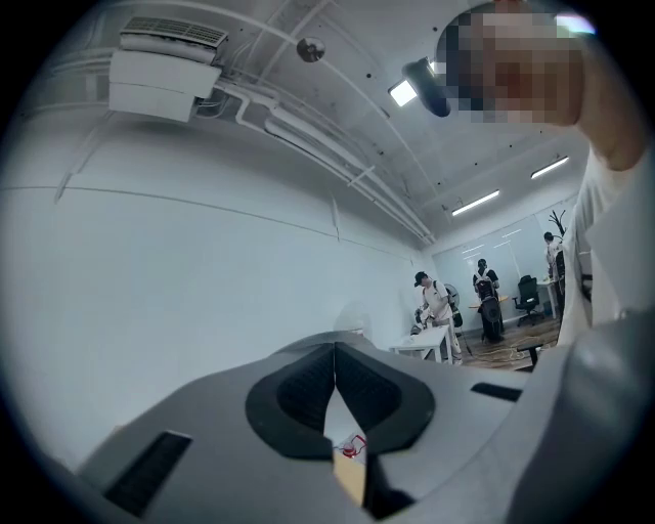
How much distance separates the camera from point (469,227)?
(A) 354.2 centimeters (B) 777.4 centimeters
(A) 354.2 centimeters
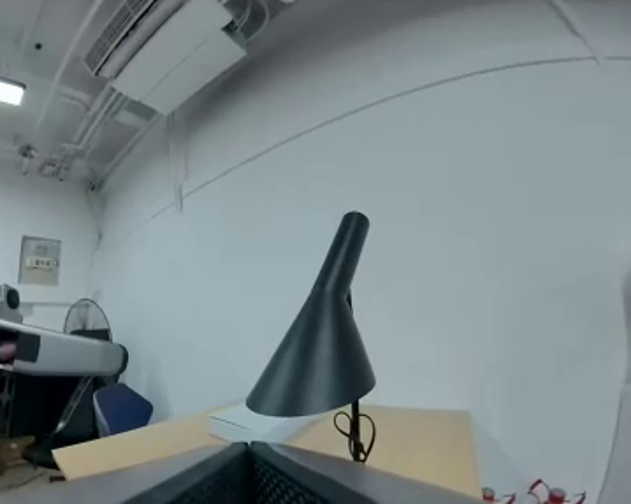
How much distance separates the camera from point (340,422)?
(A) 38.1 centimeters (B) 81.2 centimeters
(B) 81.2 centimeters
